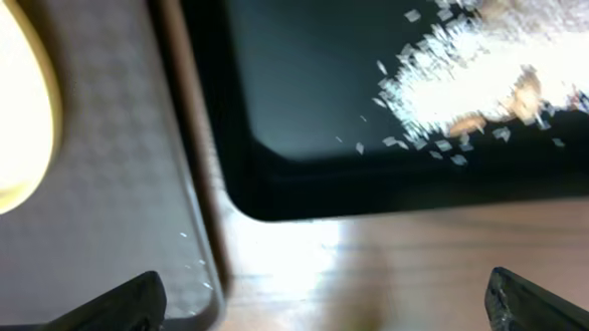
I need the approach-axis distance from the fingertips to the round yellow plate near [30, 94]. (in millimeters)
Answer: 127mm
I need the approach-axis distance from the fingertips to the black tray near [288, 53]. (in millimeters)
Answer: 128mm
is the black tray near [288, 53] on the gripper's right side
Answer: no
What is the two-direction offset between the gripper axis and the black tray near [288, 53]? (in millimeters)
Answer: left: 18mm, up: 59mm
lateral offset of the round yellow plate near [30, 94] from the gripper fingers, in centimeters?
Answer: left: 17.6cm
